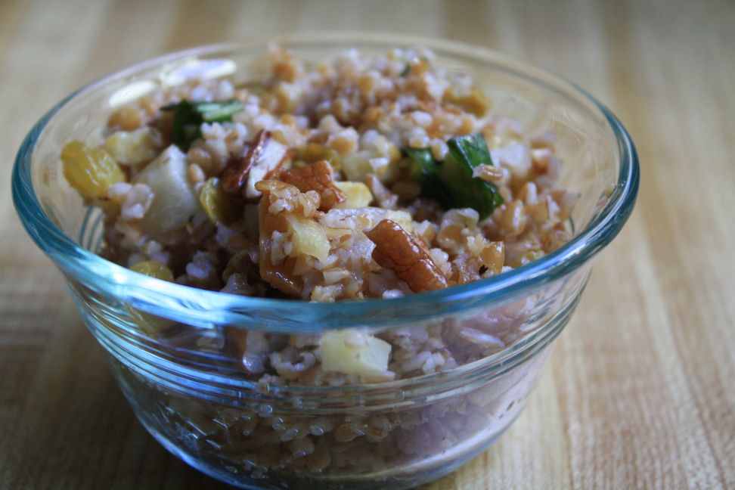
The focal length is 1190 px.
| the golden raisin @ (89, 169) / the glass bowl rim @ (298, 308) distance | 6.8 centimeters |
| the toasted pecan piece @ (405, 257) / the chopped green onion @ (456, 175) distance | 3.3 centimeters |
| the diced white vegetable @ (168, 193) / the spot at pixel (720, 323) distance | 13.5 centimeters |
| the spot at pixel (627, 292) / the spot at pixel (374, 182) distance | 9.0 centimeters |
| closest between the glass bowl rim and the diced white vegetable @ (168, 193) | the glass bowl rim |
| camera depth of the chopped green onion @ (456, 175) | 23.5 centimeters |
